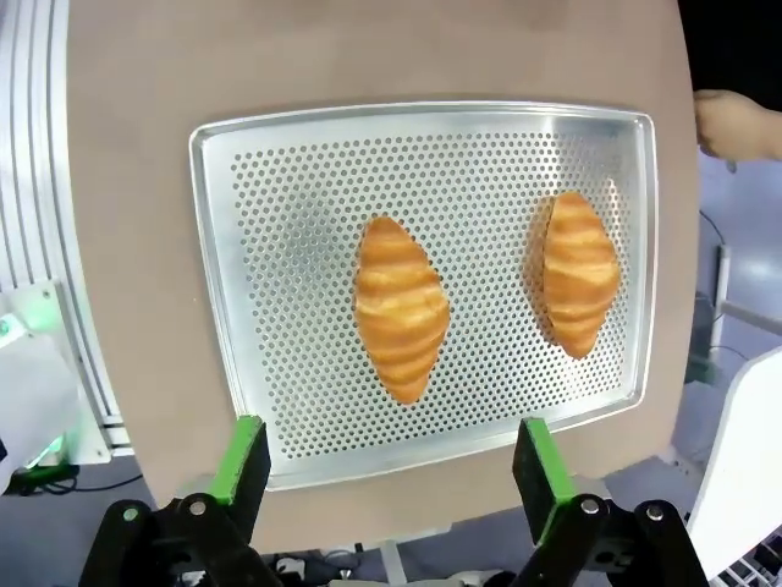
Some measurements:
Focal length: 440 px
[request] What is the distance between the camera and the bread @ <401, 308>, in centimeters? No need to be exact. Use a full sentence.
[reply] The distance from the camera to the bread @ <401, 308> is 31 centimeters.
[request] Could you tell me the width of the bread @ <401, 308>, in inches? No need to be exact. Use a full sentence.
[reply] The width across the bread @ <401, 308> works out to 3 inches.
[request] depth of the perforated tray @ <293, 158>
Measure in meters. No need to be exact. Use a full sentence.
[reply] The depth of the perforated tray @ <293, 158> is 0.31 meters.
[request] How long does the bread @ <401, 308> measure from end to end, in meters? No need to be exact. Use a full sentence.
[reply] The real-world length of the bread @ <401, 308> comes to approximately 0.14 meters.
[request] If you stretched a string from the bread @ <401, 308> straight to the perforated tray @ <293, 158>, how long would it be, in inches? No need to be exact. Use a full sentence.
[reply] In the real scene, the bread @ <401, 308> and the perforated tray @ <293, 158> are separated by 5 inches, point to point.
